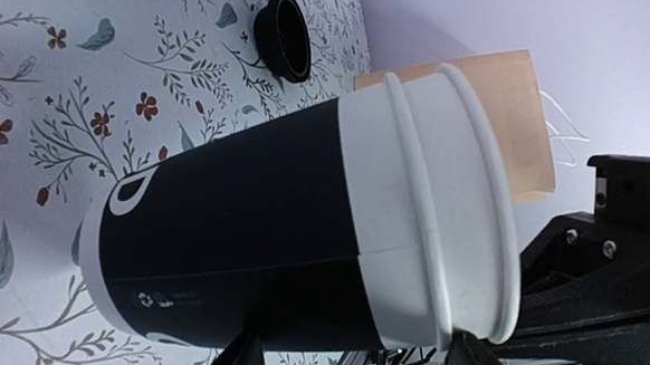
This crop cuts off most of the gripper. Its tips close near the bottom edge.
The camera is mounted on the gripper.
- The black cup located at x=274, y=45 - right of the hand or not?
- No.
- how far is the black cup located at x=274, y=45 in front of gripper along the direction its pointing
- 265 millimeters.
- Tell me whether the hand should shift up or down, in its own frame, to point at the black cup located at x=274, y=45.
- Up.
